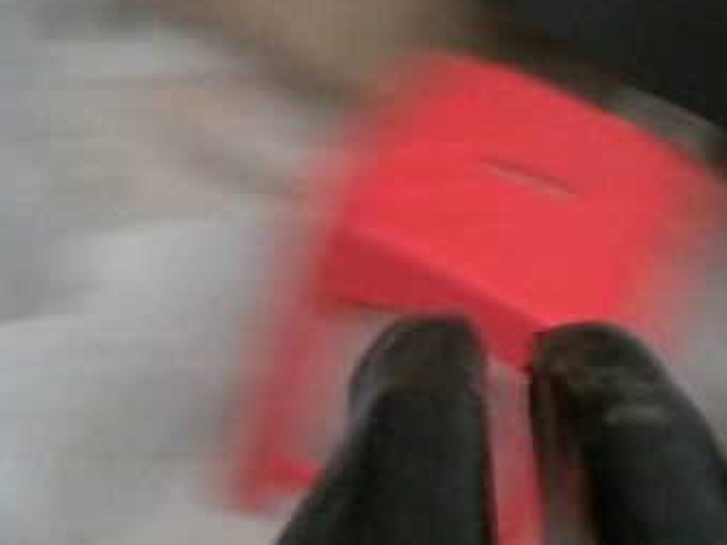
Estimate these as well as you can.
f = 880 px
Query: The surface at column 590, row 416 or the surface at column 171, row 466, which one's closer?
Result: The surface at column 590, row 416.
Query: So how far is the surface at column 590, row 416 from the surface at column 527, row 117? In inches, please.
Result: 27.5 inches.
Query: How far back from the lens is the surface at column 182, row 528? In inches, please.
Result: 33.5 inches.
